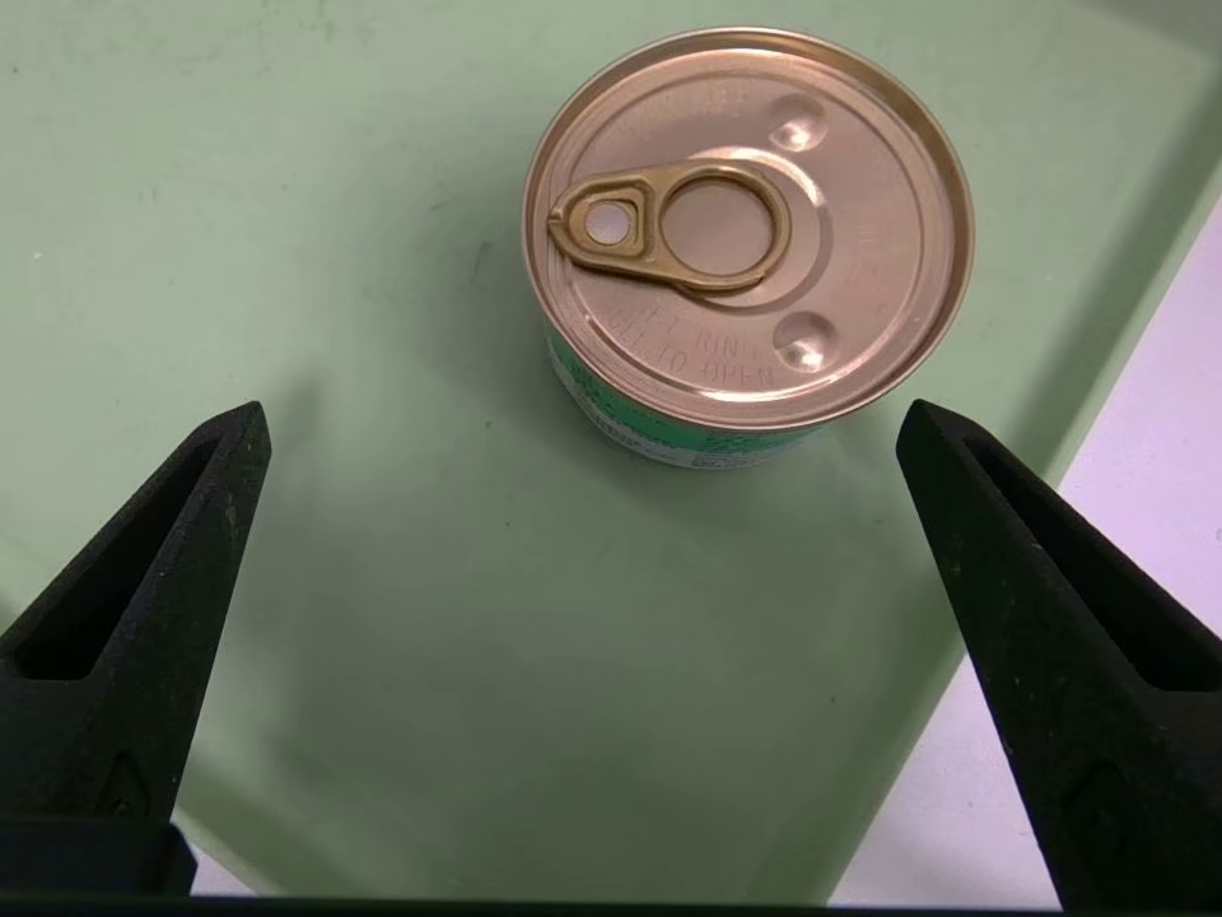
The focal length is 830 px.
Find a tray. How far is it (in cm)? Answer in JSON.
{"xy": [80, 220], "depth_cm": 17.2}
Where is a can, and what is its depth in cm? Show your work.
Position in the image: (749, 214)
Edge pixels: (547, 337), (940, 126)
Size in the image = sqrt((940 - 547)**2 + (337 - 126)**2) = 446 px
Physical size ~ 6.7 cm
Distance from the camera = focal length * physical size / size in the image = 830 * 6.7 / 446 = 12.5 cm
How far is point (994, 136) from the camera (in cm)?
16.2
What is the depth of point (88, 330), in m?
0.167
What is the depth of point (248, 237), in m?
0.169
